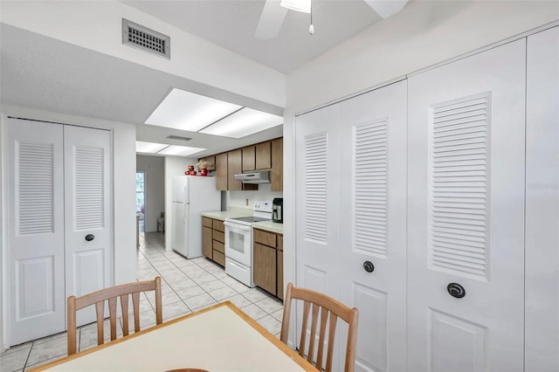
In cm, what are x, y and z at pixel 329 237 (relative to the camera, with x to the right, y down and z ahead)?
(37, 38, 173)

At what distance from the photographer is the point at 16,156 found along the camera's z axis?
200 centimetres

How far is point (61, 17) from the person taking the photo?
42.6 inches

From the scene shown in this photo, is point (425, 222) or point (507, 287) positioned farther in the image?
point (425, 222)

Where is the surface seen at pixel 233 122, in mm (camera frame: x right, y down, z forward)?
(-532, -735, 2734)

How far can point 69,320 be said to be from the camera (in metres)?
1.04

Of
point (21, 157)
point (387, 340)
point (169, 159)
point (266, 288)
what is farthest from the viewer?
point (169, 159)

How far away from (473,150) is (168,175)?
5387mm

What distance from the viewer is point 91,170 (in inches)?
92.2

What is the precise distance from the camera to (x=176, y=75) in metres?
1.43

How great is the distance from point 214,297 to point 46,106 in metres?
2.57

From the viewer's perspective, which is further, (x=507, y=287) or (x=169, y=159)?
(x=169, y=159)

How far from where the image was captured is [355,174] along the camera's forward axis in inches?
61.6

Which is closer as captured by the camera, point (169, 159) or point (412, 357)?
point (412, 357)

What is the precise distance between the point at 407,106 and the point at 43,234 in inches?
121

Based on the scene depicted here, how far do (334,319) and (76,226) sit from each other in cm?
253

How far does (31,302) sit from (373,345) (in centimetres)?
285

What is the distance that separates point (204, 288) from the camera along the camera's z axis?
10.6ft

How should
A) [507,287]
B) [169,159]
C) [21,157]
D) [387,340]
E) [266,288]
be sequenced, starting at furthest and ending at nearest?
[169,159] > [266,288] > [21,157] > [387,340] > [507,287]

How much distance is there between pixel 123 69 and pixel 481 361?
7.74 feet

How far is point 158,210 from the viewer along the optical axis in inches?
297

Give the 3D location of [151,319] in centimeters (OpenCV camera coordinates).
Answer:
(-135, 141, 249)

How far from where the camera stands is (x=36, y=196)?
6.86 feet
